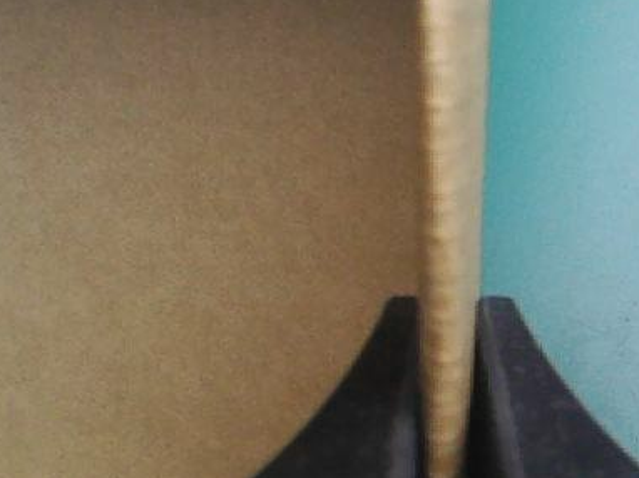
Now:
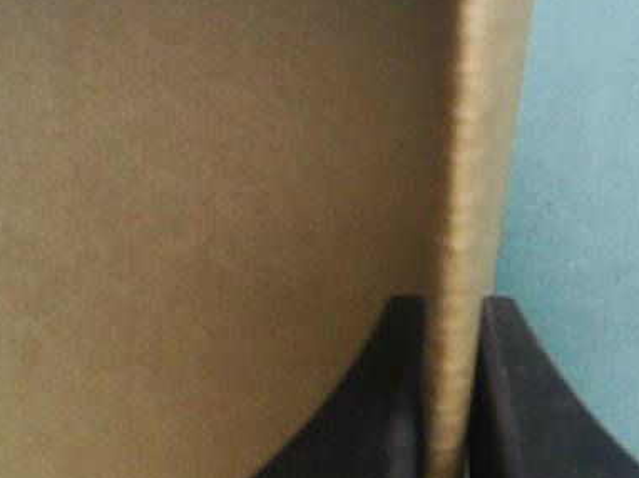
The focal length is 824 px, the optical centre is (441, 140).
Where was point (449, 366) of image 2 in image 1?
moved
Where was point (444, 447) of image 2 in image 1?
moved
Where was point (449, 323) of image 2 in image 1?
moved
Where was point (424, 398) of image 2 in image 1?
on the gripper
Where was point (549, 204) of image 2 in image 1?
hidden
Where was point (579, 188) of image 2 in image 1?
hidden
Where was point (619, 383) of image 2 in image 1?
out of view
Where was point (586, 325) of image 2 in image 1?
out of view
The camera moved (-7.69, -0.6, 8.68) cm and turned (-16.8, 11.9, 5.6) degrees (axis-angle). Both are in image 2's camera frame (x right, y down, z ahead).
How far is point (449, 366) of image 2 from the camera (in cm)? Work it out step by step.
In image 1: it moved, so can't triangulate
Estimated depth ≈ 9.7 cm
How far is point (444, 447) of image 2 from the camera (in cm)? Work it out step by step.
In image 1: it moved, so can't triangulate
Estimated depth ≈ 9.9 cm
